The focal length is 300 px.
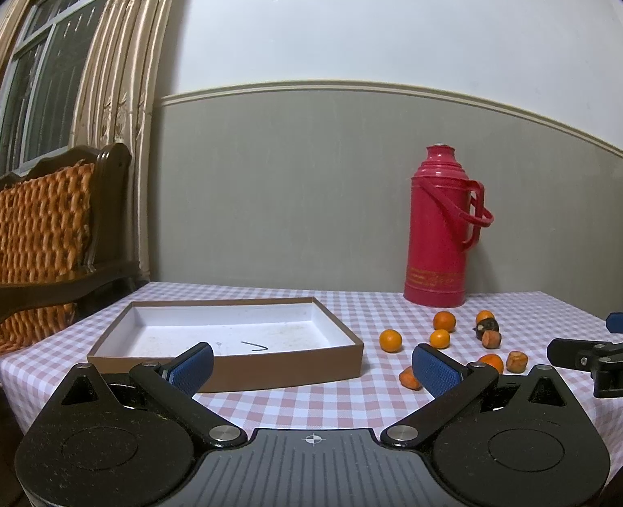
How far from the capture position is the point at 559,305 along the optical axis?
1.973ft

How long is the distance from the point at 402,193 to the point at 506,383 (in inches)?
28.74

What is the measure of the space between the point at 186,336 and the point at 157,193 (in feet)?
1.787

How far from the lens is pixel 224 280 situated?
2.689ft

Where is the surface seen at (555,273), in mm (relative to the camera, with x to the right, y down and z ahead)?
(789, 50, 741)

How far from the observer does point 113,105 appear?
0.692 m

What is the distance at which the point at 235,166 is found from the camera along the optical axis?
78.1cm

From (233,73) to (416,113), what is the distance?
1.763 feet

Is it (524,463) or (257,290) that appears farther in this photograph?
(257,290)

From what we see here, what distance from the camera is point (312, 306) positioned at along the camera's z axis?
531 millimetres

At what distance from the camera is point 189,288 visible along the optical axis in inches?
28.66

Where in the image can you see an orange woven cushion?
(35, 236)

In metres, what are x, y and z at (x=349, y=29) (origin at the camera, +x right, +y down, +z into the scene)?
(0.111, -0.678, 0.727)

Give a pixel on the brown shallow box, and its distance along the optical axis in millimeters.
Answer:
[217, 337], 443 millimeters

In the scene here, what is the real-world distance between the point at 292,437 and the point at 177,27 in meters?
1.179

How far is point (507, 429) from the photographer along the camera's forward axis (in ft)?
0.168

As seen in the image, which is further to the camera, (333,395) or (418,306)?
(418,306)

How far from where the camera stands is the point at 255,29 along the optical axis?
2.447 ft
